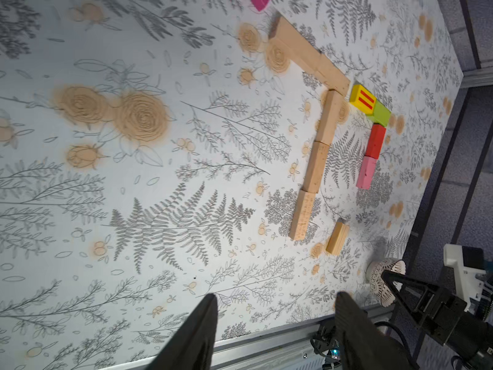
How much distance separates the camera from the long stem at pixel (x=318, y=159)?

32.2 cm

Identify whether the long stem at pixel (x=318, y=159) is left or right of the gripper in the image.

right

